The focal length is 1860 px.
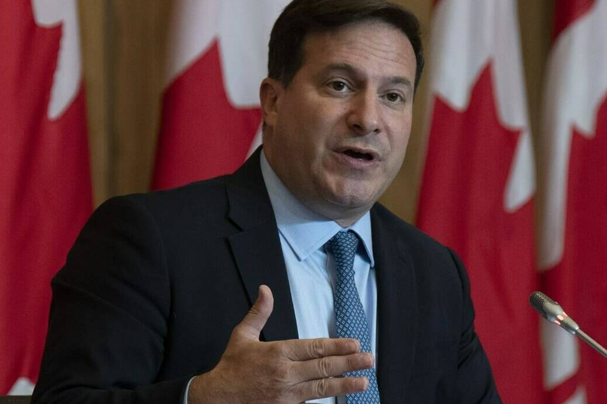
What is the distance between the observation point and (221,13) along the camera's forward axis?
5.62 meters

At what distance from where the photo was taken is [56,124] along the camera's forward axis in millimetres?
5328

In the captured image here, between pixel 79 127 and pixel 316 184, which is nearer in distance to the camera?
pixel 316 184

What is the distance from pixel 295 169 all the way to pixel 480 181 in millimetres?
2107

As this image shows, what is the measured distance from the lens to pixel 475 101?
6.18 m

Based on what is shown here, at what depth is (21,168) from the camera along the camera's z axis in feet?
17.3

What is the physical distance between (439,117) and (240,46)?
0.82 m

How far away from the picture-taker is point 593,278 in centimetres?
638

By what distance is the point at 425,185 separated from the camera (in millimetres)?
6111

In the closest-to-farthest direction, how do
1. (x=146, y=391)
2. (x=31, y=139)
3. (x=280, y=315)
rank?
(x=146, y=391), (x=280, y=315), (x=31, y=139)

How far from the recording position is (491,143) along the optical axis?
6199 mm

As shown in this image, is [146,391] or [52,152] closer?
[146,391]

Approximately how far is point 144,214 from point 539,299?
0.85 m

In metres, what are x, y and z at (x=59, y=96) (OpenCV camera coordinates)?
(-0.70, -0.30, 5.35)

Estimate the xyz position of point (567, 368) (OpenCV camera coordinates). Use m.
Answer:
(0.89, 0.56, 6.24)

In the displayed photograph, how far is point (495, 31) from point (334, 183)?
235 cm

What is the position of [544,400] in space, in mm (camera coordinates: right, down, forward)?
(817, 674, 6294)

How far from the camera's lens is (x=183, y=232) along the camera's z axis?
383 centimetres

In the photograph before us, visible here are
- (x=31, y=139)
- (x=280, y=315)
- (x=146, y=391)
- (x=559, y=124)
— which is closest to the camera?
(x=146, y=391)

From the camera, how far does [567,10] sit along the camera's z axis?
6.32 metres

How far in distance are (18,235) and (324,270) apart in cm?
142

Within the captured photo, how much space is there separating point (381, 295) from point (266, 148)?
49 centimetres

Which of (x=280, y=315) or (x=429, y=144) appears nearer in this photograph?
(x=280, y=315)
